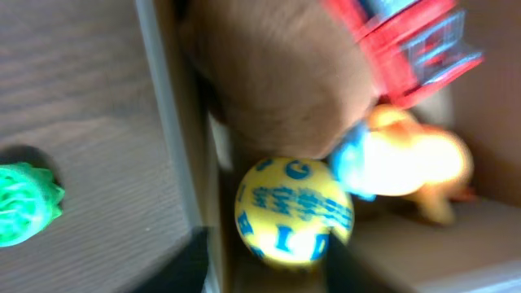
**Nudge the round green ribbed toy at x=31, y=195 a little leftward in the picture: are the brown plush toy at x=272, y=50 and the round green ribbed toy at x=31, y=195 then closer together or further apart? Format: JSON**
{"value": "further apart"}

**Panning a tight window horizontally from the round green ribbed toy at x=31, y=195 toward the brown plush toy at x=272, y=50: is that a pan to the left or right? Format: JSON**
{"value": "right"}

